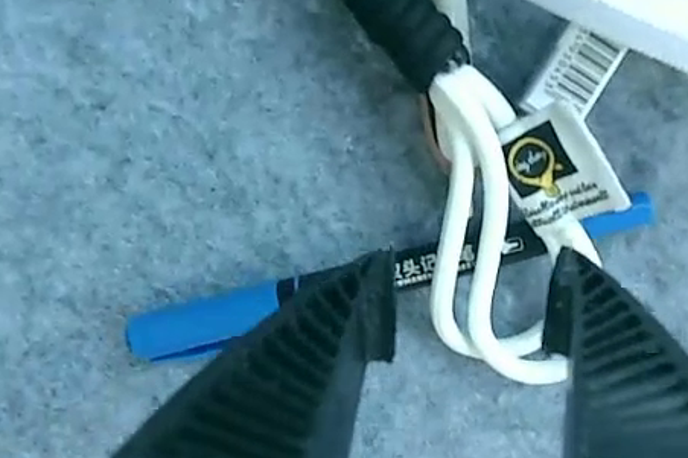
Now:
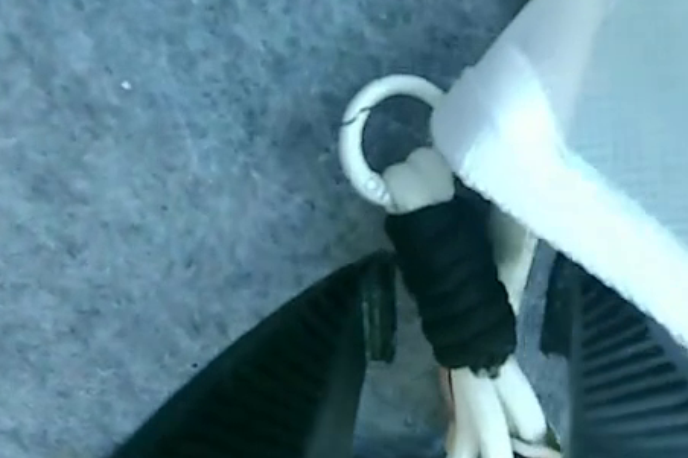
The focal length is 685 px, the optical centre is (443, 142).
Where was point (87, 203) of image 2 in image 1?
[110, 60]
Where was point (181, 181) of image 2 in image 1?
[180, 25]
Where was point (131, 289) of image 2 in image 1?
[154, 130]
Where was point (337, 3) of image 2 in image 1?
out of view
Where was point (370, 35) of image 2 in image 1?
out of view
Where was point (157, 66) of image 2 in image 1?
out of view
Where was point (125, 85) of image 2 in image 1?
out of view
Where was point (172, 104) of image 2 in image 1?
out of view
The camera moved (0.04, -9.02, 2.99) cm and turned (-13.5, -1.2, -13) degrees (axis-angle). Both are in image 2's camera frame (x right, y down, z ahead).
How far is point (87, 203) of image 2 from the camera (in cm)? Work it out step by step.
Same point in image 1: (110, 60)
Lens distortion: small
Corrected for the turn = (110, 60) rotated by (13.5, 1.2, 13) degrees = (152, -187)
Shift in y = -187 - 203 = -390 px
Pixels from centre = -187 - 142 = -329 px
Depth = (focal length * move down - pixels from centre * move ahead) / shift = (685 * (-9.02) - (-329) * 2.99) / (-390) = (-6178.7 - (-983.71)) / (-390) = -5194.99 / (-390) = 13.3 cm
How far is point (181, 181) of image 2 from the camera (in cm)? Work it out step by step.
Same point in image 1: (180, 25)
Lens distortion: small
Corrected for the turn = (180, 25) rotated by (13.5, 1.2, 13) degrees = (230, -210)
Shift in y = -210 - 181 = -391 px
Pixels from centre = -210 - 142 = -352 px
Depth = (focal length * move down - pixels from centre * move ahead) / shift = (685 * (-9.02) - (-352) * 2.99) / (-391) = (-6178.7 - (-1052.48)) / (-391) = -5126.22 / (-391) = 13.1 cm
